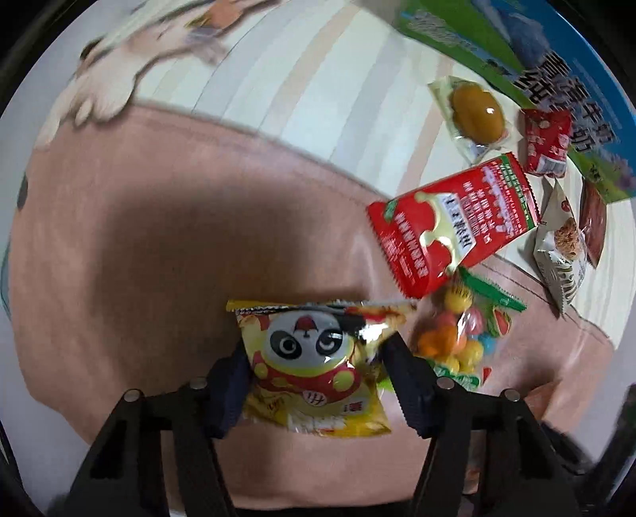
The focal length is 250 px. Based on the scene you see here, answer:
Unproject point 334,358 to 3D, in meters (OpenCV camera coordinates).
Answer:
(0.005, 0.033, 0.088)

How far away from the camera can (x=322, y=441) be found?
0.426 ft

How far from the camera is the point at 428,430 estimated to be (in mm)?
63

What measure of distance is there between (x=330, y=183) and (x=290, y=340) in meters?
0.07

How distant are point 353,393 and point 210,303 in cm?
7.8

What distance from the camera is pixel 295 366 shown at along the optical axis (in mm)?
88

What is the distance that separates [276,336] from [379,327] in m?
0.04

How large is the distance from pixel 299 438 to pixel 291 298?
93mm

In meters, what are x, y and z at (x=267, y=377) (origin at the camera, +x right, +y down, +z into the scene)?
(-0.022, 0.043, 0.091)

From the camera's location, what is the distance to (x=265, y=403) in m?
0.10

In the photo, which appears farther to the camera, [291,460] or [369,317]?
[291,460]

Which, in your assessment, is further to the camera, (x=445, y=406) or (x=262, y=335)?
(x=262, y=335)

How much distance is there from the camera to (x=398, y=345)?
95 mm

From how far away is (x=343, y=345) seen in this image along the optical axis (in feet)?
0.29

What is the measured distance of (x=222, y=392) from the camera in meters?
0.07

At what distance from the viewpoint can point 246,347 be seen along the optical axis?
92 millimetres

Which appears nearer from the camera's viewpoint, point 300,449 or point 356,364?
point 356,364
